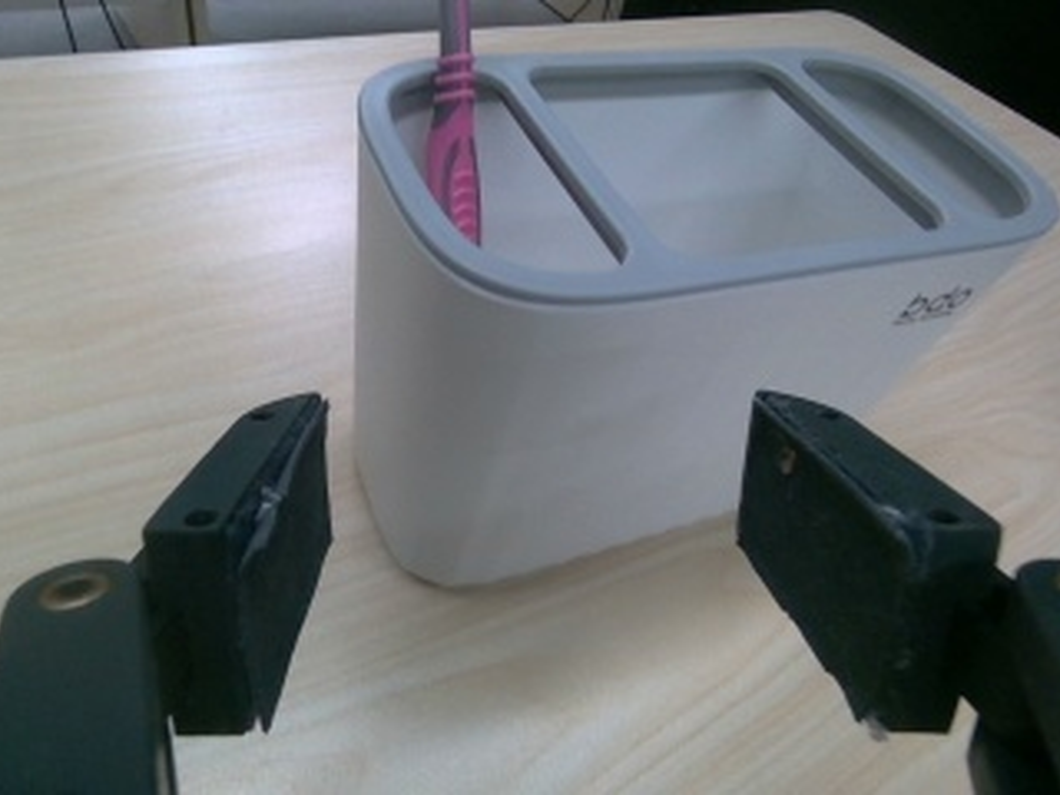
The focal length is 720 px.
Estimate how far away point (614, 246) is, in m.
0.13
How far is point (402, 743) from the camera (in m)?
0.17
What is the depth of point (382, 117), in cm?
13.4
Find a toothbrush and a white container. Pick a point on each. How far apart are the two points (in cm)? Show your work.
Toothbrush: at (455, 187), depth ≈ 14.9 cm
White container: at (756, 213), depth ≈ 22.1 cm
Gap in the image plane ≈ 9.3 cm
Depth gap = 22.1 − 14.9 = 7.2 cm
Straight-line distance = √(gap in the image plane² + depth gap²) = √(9.3² + 7.2²) = 11.8 cm
